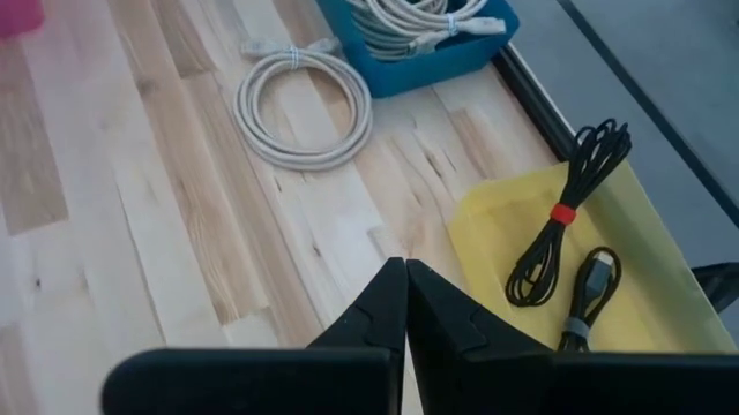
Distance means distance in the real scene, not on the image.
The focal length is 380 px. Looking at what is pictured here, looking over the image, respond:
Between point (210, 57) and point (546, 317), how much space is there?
454 millimetres

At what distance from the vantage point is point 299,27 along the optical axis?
1.484 feet

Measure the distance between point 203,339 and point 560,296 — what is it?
343 millimetres

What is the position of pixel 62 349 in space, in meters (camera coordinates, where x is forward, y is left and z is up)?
(0.299, 0.248, -0.113)

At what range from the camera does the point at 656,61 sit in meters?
1.861

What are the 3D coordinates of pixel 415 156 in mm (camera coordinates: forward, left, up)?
(413, -50, 60)

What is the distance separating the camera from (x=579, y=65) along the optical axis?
1.776 metres

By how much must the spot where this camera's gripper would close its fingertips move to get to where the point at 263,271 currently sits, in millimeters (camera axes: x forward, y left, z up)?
(236, 109, -38)

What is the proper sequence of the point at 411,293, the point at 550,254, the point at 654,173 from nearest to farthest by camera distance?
the point at 411,293, the point at 550,254, the point at 654,173

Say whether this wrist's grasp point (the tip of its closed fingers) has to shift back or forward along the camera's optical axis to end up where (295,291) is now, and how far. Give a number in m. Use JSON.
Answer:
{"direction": "forward", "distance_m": 0.234}

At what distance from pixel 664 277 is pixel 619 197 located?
8.9cm

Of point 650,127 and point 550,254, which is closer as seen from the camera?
point 550,254

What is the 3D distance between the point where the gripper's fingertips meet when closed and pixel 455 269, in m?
0.278

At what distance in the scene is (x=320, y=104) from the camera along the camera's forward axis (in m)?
0.418

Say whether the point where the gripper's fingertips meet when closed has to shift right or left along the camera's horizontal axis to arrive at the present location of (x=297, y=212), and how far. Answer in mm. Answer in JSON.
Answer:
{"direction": "left", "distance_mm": 83}

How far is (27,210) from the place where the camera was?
1.090 feet

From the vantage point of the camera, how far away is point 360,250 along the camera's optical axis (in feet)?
1.201

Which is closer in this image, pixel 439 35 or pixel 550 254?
pixel 550 254

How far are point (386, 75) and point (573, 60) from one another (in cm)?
178.4

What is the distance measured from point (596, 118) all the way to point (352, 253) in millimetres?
1722

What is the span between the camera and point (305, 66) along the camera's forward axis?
0.431 metres

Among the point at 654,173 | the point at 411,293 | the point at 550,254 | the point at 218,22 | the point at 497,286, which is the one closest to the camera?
the point at 411,293

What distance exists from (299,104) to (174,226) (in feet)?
0.595

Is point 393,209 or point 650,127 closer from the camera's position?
point 393,209

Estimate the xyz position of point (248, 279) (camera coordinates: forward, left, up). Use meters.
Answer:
(0.340, 0.111, -0.063)

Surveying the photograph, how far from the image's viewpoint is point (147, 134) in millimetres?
375

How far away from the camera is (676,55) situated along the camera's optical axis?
1897mm
